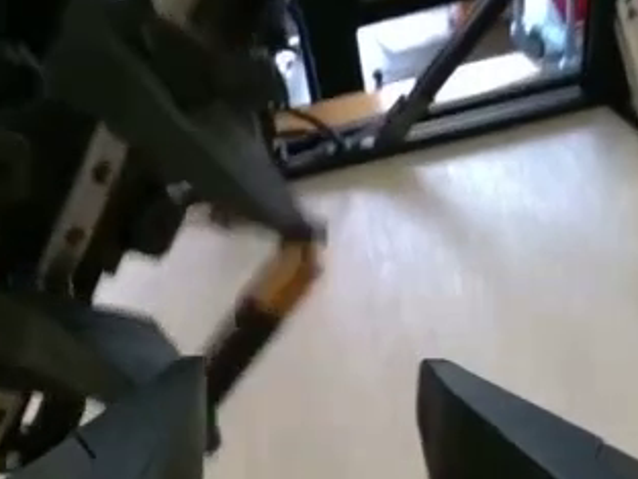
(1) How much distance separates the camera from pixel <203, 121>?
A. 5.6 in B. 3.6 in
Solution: A
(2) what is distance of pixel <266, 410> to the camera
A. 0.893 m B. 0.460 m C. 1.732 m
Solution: B
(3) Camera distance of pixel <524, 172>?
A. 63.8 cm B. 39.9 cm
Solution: A
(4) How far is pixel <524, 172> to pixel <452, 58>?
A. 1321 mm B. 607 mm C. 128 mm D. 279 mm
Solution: C
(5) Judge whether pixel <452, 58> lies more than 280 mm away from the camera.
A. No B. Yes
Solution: B
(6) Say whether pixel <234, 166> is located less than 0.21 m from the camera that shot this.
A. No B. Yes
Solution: B
